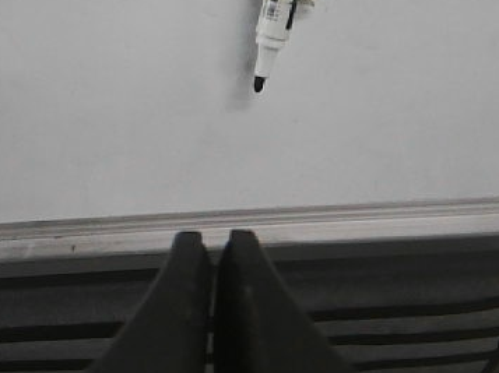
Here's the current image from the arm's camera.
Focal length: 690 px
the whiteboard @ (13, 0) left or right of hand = left
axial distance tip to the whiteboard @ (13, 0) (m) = 0.199
